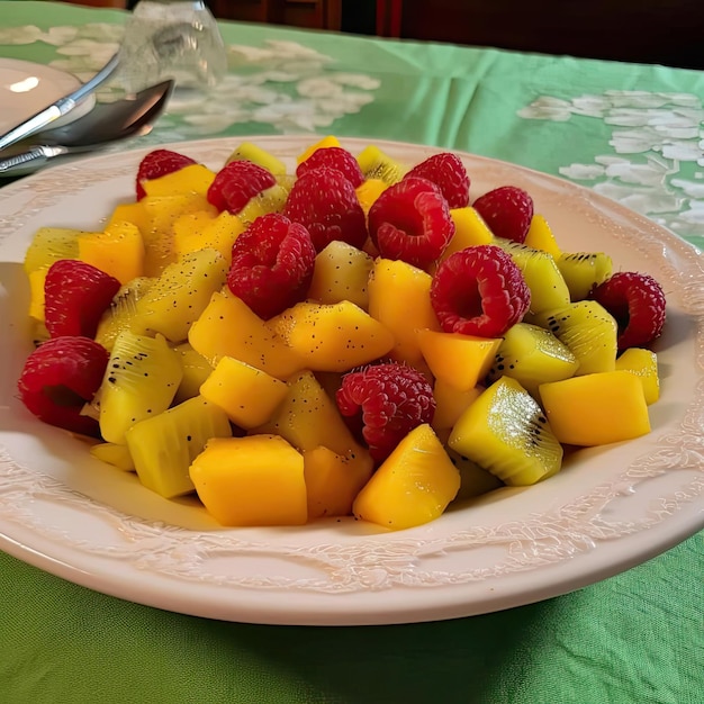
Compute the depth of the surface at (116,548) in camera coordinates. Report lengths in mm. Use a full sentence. Looking through the camera, the surface at (116,548) is about 249 millimeters away.
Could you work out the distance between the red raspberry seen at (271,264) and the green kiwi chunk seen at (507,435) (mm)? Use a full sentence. The Euclidean distance from the red raspberry seen at (271,264) to the green kiwi chunk seen at (507,435) measures 72 millimeters.
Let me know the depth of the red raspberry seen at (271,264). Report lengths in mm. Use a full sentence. The range from the camera to the red raspberry seen at (271,264) is 312 millimeters.
